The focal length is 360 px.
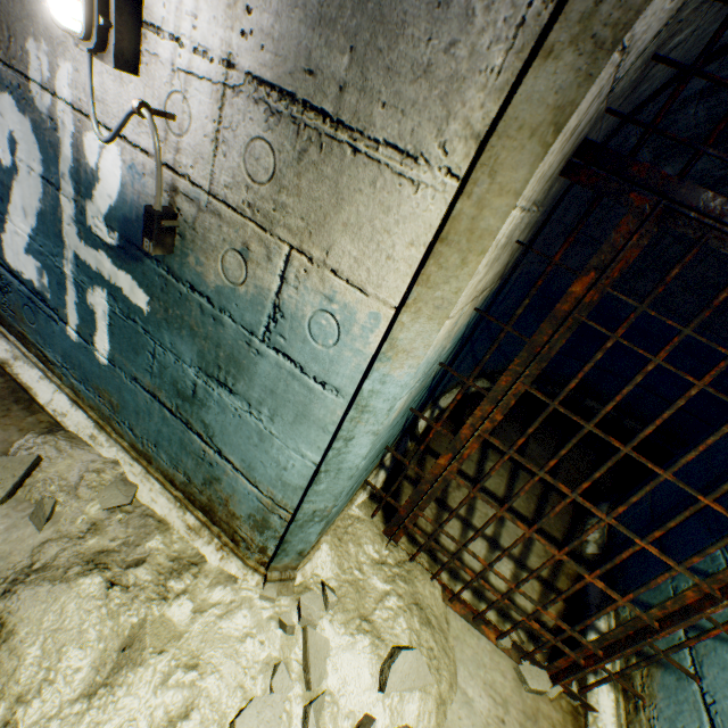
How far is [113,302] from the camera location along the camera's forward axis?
5.10 ft

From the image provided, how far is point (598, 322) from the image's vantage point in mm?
4508

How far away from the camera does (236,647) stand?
1.41 meters

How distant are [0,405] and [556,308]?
2.81 metres

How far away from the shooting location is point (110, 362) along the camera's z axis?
1726mm

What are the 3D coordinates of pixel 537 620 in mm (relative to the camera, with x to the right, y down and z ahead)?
(1065, 1575, 2234)

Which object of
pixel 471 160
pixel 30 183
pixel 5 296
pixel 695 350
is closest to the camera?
pixel 471 160

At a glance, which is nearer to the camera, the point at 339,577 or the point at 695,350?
the point at 339,577

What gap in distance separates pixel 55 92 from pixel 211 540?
191cm

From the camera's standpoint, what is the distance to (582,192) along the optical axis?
2678mm

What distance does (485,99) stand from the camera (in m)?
0.72

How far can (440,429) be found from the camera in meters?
1.81

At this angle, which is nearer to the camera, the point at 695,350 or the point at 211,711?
the point at 211,711

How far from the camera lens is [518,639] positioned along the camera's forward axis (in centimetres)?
209

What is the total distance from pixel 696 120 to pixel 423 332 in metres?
3.11

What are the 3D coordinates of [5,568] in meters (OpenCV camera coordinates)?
(-1.46, 0.83, 1.48)

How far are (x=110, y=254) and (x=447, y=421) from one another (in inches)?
117

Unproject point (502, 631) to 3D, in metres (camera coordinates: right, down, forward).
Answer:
(0.77, 1.48, 2.02)

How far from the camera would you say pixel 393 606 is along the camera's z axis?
184 cm

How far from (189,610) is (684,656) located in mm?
2288

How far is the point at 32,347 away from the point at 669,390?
6.60 m

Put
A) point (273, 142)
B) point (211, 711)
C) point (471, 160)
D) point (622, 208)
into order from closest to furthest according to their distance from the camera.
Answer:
point (471, 160) → point (273, 142) → point (211, 711) → point (622, 208)
